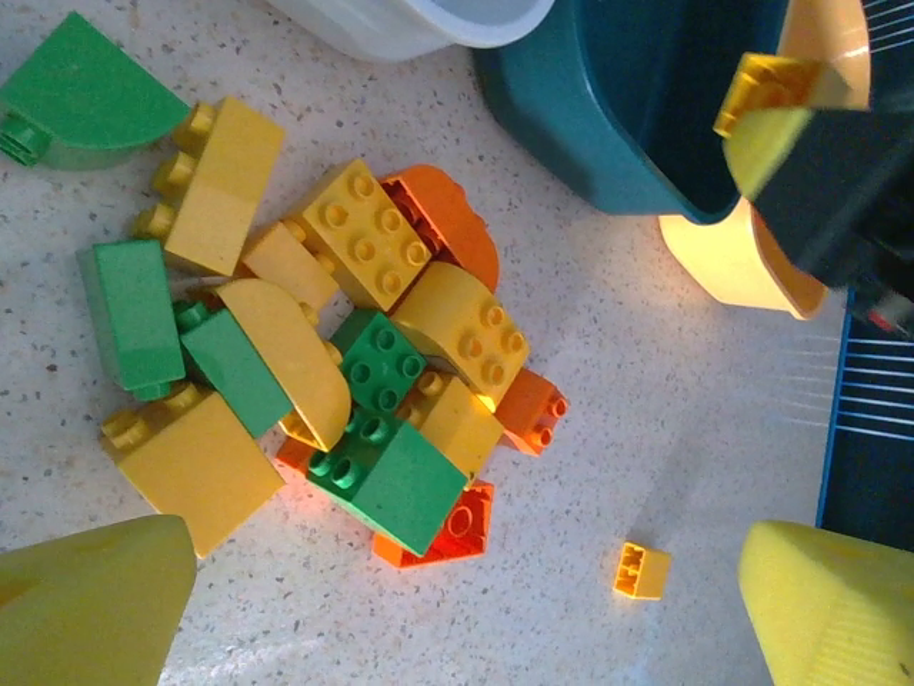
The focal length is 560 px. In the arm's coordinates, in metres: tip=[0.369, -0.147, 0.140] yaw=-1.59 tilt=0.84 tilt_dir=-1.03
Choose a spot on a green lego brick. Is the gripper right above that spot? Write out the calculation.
Green lego brick: pixel (223, 358)
Where the gripper would land: (242, 442)
Gap right in the picture ~ -0.004 m
Gap up in the picture ~ 0.026 m
Picture right, in the arm's axes = (cos(yaw), sin(yaw)) = (cos(-1.59), sin(-1.59)) = (-0.019, -1.000)
Picture up, in the arm's axes = (-sin(yaw), cos(yaw)) = (1.000, -0.019)
Move = gap right * picture right + gap up * picture up = -0.004 * (-0.019, -1.000) + 0.026 * (1.000, -0.019) = (0.026, 0.004) m
Target = tip + move = (0.369, -0.147) + (0.026, 0.004) = (0.395, -0.143) m
Length of the move = sqrt(0.026**2 + 0.004**2) = 0.026 m
Lined up (within 0.02 m)? 0.026 >= 0.02, so no
